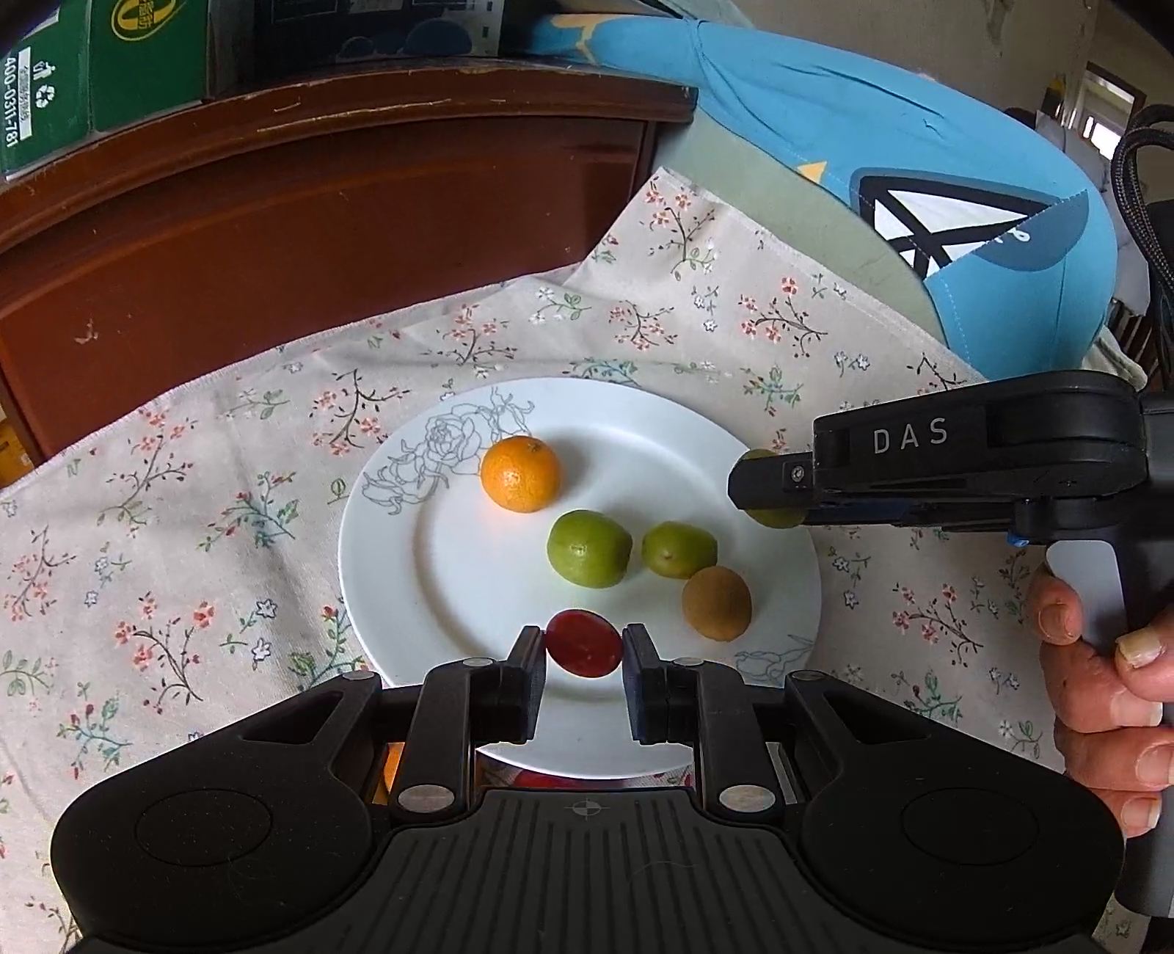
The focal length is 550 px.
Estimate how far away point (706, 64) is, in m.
0.28
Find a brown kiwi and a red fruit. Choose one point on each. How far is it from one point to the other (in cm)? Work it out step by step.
Brown kiwi: pixel (717, 602), depth: about 19.5 cm
Red fruit: pixel (582, 644), depth: about 14.0 cm
Difference in the image plane: about 4.9 cm
Depth difference = 19.5 - 14.0 = 5.5 cm
Straight-line distance = sqrt(difference in the image plane^2 + depth difference^2) = sqrt(4.9^2 + 5.5^2) = 7.4 cm
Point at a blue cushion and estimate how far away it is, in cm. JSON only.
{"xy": [916, 147], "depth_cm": 20.4}
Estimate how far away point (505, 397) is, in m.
0.27
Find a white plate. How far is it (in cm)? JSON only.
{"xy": [382, 557], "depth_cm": 19.9}
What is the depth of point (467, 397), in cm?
26.5
